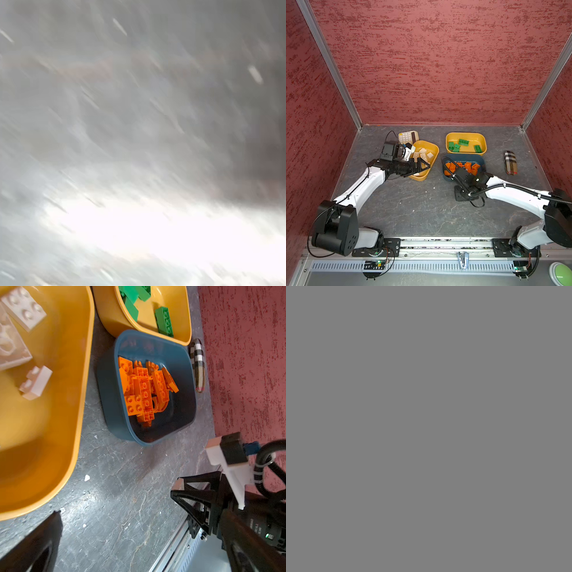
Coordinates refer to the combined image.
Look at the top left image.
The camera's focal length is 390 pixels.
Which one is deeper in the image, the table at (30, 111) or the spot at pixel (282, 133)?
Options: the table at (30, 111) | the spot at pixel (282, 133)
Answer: the table at (30, 111)
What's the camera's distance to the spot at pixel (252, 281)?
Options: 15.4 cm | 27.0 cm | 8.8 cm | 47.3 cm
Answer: 15.4 cm
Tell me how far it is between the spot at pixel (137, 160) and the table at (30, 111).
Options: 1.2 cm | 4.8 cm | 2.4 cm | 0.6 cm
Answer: 4.8 cm
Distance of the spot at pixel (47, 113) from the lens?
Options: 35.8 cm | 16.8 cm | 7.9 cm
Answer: 16.8 cm
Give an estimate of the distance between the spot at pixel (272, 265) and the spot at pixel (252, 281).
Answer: 1.1 cm
